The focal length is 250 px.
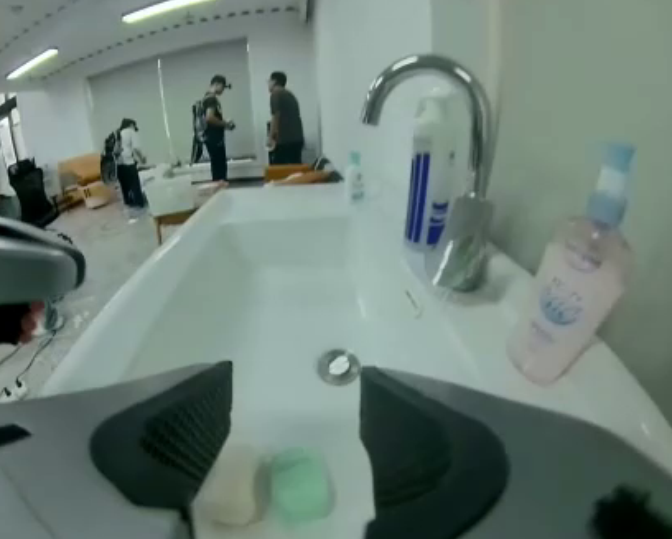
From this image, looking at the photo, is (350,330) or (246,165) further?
(246,165)

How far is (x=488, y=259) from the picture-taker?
29.7 cm

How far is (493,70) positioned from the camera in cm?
39.5

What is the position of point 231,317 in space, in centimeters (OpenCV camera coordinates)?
(-18.7, 9.0, 42.2)

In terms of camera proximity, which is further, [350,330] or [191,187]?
[191,187]

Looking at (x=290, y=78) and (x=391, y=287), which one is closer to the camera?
(x=391, y=287)

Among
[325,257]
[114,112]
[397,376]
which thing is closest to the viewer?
[397,376]

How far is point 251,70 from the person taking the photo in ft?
10.170

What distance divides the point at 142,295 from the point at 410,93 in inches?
25.63

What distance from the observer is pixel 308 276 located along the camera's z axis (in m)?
0.555

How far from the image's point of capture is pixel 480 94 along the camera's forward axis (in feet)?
0.648

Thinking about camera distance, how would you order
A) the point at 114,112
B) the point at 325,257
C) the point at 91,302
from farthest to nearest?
the point at 114,112 > the point at 91,302 > the point at 325,257

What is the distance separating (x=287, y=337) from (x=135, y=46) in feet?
18.296

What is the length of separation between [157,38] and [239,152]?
2.641 m

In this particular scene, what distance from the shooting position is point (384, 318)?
0.394 m

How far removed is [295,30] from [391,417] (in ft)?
15.664

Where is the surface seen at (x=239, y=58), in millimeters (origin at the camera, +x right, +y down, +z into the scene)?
(-1478, -3454, 3014)

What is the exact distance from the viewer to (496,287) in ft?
0.942

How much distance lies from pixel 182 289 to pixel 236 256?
8.10 inches

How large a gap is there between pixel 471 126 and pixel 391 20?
1.878ft

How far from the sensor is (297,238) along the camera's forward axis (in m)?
0.557

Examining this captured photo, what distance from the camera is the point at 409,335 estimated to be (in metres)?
0.323

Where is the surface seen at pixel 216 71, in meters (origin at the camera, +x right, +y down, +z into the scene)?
(-1.899, -3.289, 3.054)
